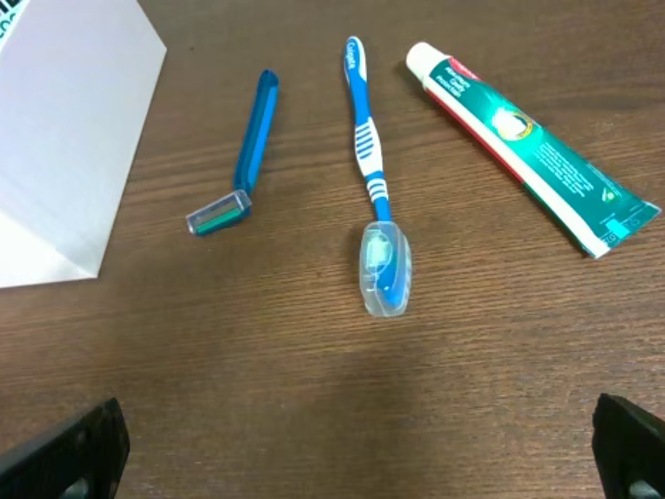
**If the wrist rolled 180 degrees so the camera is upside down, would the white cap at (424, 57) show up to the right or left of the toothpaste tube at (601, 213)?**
right

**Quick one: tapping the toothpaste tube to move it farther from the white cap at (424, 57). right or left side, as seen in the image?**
left

